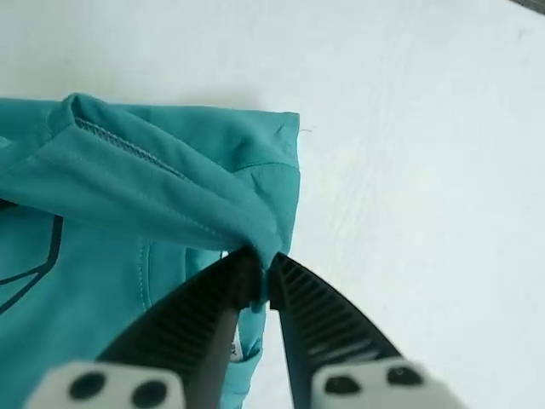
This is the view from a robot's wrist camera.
Point [513, 235] lies at roughly 0.248 metres from the camera.
From the lens, point [83, 91] is about 0.201 metres away.
In camera coordinates, point [374, 215] has a depth of 0.232 metres.
